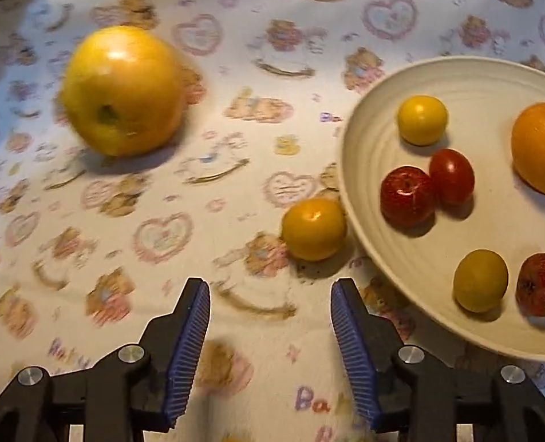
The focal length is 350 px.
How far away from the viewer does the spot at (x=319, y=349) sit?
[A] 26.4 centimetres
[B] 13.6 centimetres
B
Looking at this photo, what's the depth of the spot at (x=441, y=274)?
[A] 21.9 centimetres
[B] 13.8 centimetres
B
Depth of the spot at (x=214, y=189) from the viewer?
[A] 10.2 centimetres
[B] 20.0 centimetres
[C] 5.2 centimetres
B
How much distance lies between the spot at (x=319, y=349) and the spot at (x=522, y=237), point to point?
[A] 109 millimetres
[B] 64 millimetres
A
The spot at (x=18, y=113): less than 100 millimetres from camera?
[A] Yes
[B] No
B
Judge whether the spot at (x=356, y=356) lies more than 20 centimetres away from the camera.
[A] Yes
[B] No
B
